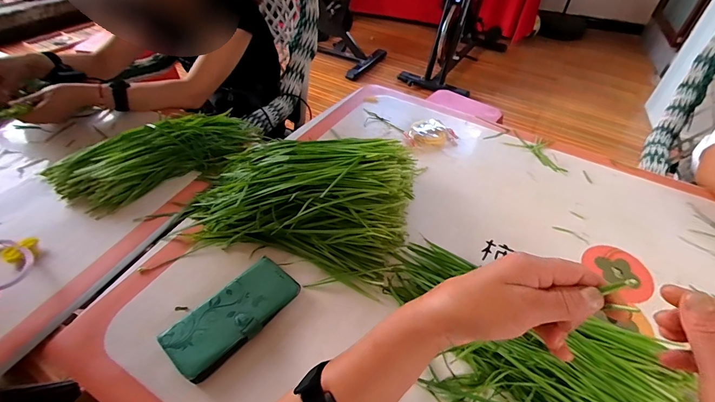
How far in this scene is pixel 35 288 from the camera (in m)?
0.47

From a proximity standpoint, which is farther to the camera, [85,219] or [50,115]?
[50,115]

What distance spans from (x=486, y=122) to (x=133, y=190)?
71.1 centimetres

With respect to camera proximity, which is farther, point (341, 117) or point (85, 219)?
point (341, 117)

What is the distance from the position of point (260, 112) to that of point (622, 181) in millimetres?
815

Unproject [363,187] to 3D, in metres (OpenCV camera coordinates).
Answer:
(0.008, -0.019, 0.514)

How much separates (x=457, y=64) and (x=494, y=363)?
246.6 cm

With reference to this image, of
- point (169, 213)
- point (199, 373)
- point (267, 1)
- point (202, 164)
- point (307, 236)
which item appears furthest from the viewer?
point (267, 1)

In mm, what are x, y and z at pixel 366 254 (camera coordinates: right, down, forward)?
(13, 77, 520)

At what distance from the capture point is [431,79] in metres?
2.26

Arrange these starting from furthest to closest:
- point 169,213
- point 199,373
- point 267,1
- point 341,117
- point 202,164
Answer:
point 267,1
point 341,117
point 202,164
point 169,213
point 199,373

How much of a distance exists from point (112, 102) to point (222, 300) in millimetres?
574

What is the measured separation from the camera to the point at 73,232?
0.55m

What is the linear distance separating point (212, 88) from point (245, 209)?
0.48 meters

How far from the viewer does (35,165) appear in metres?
0.66

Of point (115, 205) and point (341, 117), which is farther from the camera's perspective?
point (341, 117)

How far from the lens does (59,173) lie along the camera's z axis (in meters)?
0.58

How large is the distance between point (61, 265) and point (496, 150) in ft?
2.48

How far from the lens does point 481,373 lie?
42.5 cm

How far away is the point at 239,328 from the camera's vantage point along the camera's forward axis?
43.5cm

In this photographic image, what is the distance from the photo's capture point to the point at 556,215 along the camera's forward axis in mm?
612

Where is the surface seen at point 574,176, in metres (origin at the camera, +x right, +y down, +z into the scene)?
(0.410, -0.047, 0.691)

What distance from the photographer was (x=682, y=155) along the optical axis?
3.591 feet
